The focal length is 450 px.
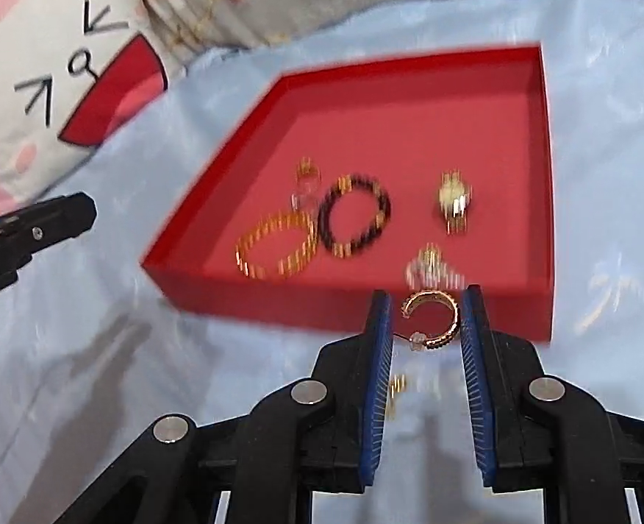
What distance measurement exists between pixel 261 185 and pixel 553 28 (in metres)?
0.31

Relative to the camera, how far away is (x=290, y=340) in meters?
0.26

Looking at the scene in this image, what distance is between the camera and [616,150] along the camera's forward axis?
0.846 ft

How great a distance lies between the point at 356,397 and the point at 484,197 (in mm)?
232

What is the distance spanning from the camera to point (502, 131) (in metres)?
0.32

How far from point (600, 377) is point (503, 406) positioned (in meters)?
0.15

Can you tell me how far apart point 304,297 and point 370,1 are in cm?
44.1

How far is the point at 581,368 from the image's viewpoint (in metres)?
0.19

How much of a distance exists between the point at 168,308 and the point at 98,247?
0.15 metres

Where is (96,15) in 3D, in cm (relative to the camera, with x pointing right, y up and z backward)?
(-34.6, 32.5, -52.8)

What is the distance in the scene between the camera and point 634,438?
0.200 feet

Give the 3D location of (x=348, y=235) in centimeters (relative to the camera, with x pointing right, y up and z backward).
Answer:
(1.7, 1.7, -30.2)

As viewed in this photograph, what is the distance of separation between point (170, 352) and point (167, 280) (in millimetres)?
50

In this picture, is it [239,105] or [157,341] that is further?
[239,105]

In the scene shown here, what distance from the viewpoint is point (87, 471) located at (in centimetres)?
24.5

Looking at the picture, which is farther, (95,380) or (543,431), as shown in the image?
(95,380)

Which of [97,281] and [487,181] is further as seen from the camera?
[97,281]

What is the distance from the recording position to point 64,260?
42.2 cm

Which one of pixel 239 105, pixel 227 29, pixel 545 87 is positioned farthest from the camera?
pixel 227 29

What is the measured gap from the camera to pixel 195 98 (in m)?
0.54

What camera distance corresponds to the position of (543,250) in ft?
0.78

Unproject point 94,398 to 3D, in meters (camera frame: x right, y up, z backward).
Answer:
(-0.164, -0.099, -0.285)

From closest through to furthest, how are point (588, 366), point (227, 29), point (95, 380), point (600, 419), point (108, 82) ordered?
point (600, 419)
point (588, 366)
point (95, 380)
point (108, 82)
point (227, 29)
